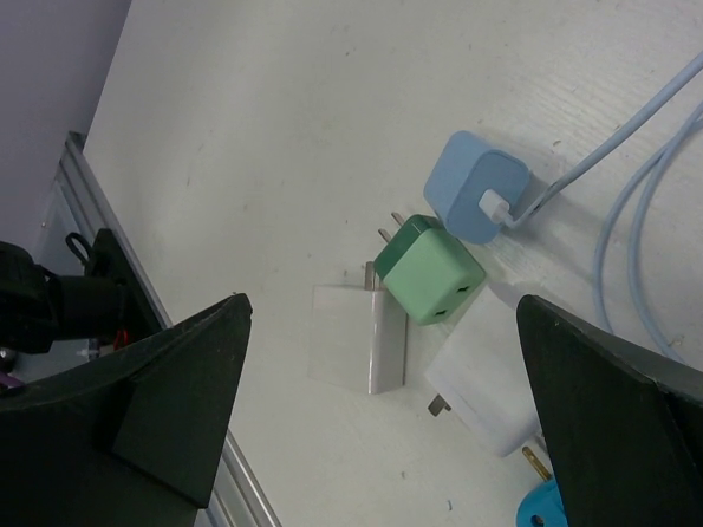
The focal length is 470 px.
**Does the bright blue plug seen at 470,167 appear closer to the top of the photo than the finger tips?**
Yes.

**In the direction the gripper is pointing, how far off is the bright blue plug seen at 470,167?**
I'd say 7.4 cm.

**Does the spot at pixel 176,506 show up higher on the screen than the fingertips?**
No.

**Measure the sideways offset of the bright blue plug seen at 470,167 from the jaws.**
Something like 3.7 cm to the right.

